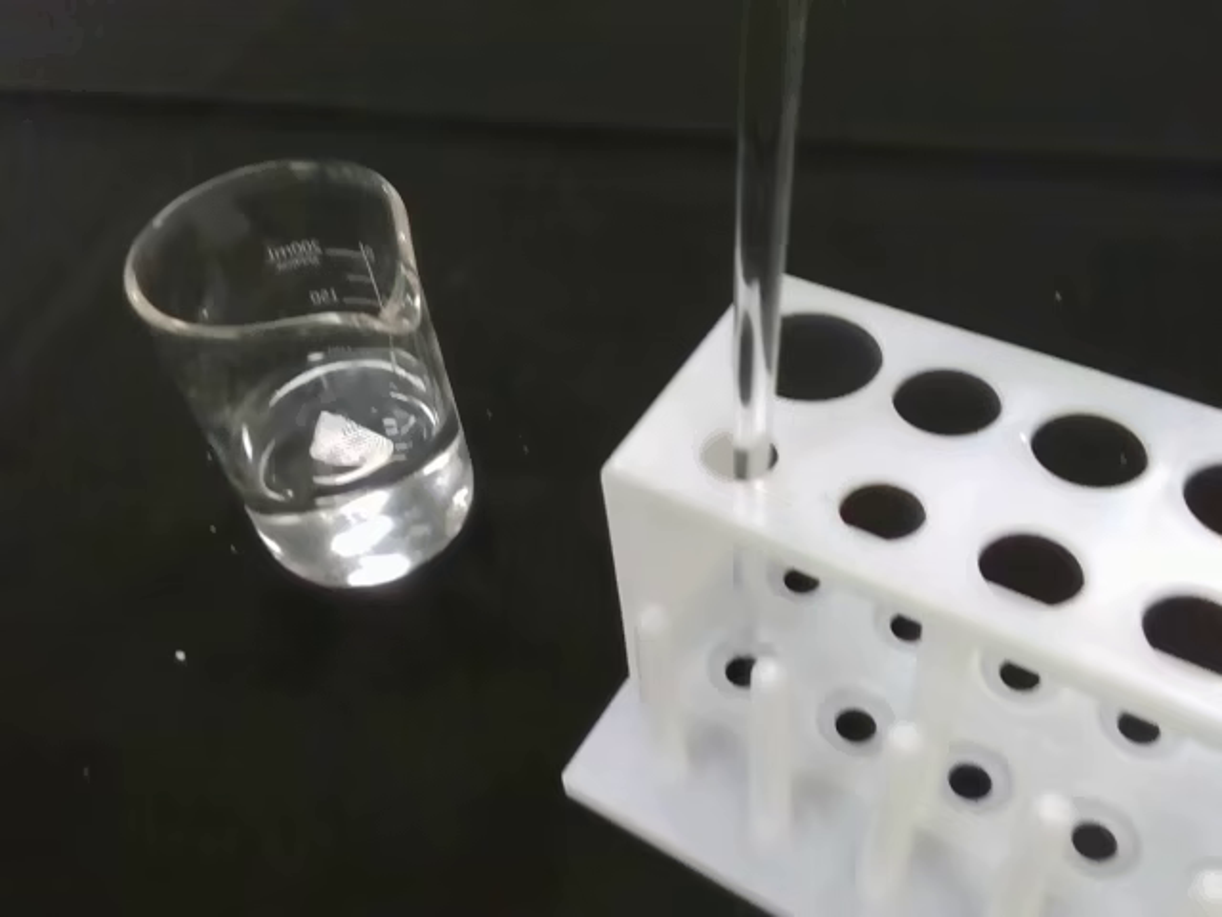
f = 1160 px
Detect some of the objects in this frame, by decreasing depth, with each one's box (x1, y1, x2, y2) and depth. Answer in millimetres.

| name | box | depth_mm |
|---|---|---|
| glass beaker | [124, 160, 474, 586] | 327 |
| white test tube rack | [565, 279, 1222, 917] | 213 |

